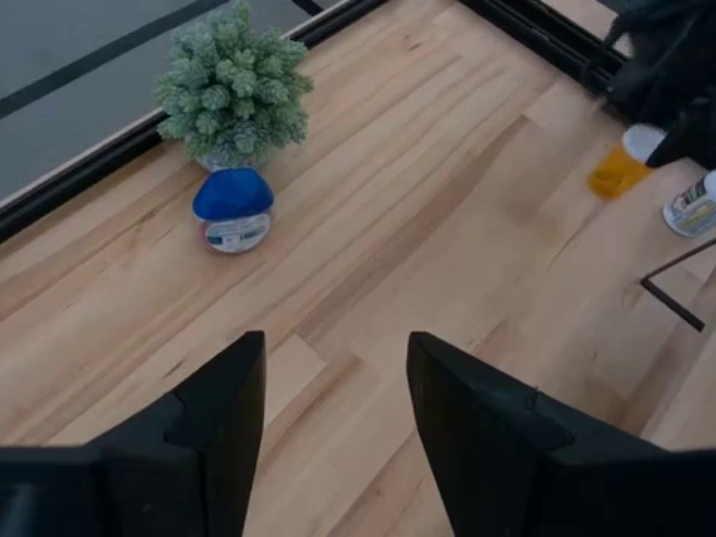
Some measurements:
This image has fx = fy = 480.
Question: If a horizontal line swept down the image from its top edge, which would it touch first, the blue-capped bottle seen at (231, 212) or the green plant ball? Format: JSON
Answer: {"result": "the green plant ball"}

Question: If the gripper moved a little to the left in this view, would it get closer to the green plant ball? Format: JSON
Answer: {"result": "yes"}

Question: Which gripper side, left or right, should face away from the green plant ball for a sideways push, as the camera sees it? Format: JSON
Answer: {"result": "right"}

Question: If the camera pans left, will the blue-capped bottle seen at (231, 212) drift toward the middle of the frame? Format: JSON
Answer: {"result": "yes"}

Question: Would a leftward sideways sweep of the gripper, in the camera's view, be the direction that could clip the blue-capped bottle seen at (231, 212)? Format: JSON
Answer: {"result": "yes"}

